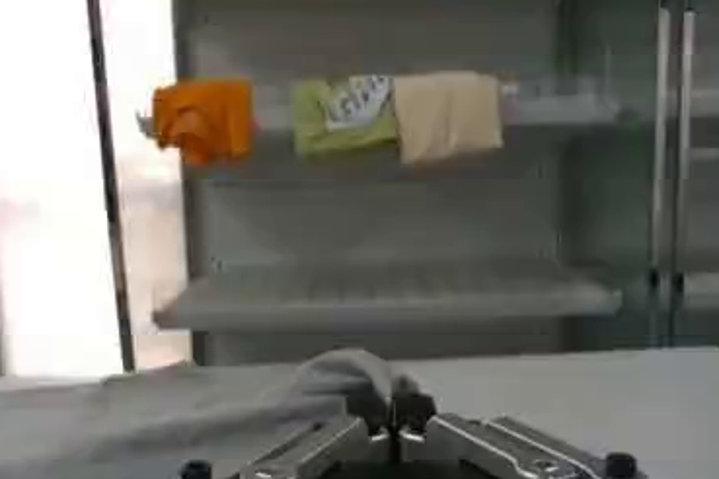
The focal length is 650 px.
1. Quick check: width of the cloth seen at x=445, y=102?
0.187 meters.
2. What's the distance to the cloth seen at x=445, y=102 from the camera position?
1.183 meters.
